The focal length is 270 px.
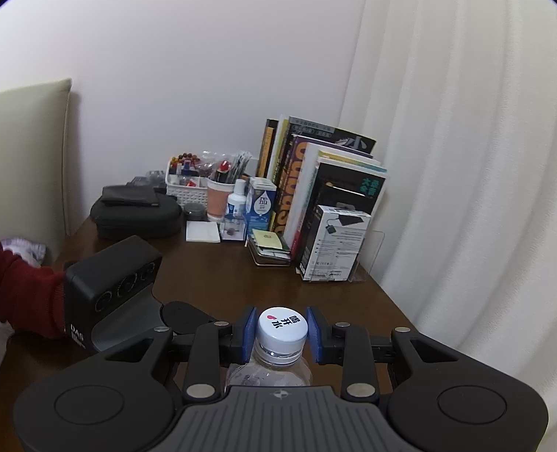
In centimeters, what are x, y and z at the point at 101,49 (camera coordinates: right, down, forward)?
(-53.7, -55.5, 57.8)

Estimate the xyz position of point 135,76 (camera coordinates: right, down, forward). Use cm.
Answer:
(-42.5, -45.7, 65.5)

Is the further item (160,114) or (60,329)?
(160,114)

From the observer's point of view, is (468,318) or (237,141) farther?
(237,141)

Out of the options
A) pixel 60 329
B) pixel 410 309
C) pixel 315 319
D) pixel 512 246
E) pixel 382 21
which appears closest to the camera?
pixel 315 319

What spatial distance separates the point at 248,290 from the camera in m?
0.475

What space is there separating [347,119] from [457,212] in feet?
1.611

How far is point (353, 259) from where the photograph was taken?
53.5 centimetres

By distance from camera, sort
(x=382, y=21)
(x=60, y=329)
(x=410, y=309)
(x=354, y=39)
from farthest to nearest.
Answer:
1. (x=354, y=39)
2. (x=382, y=21)
3. (x=410, y=309)
4. (x=60, y=329)

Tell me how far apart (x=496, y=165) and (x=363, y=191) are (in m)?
0.280

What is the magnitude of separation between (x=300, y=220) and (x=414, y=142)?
306 mm

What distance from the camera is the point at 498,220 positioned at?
346 mm

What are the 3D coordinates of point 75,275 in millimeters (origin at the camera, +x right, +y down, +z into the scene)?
(-133, 29, 142)

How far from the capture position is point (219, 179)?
0.641 meters

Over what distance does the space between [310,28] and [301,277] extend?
0.751 meters

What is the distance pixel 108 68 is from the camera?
616 millimetres

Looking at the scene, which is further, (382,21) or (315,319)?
(382,21)

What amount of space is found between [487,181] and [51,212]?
1059mm

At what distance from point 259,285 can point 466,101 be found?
53.1 centimetres

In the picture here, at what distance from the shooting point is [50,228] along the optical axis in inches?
24.46

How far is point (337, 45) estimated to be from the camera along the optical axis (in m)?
0.738

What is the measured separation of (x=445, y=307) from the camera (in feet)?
1.401

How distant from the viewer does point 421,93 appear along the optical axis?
49.4 centimetres
